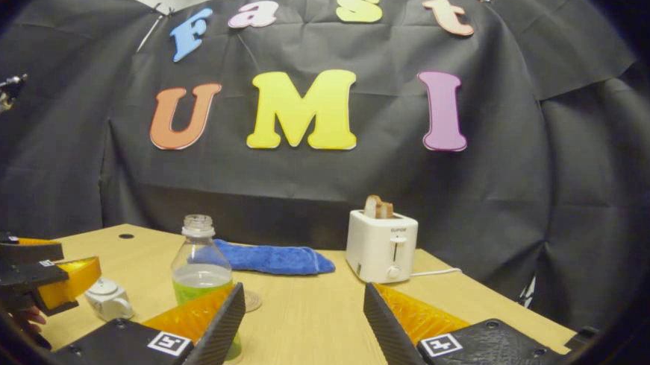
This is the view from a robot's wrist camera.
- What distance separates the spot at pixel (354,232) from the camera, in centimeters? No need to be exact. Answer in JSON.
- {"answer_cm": 58}
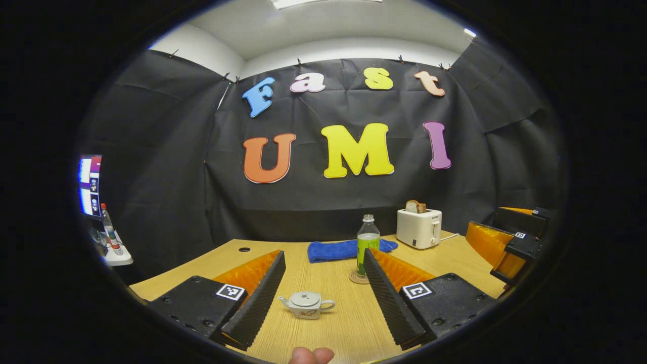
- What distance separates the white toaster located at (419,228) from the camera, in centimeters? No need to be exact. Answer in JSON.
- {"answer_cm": 48}
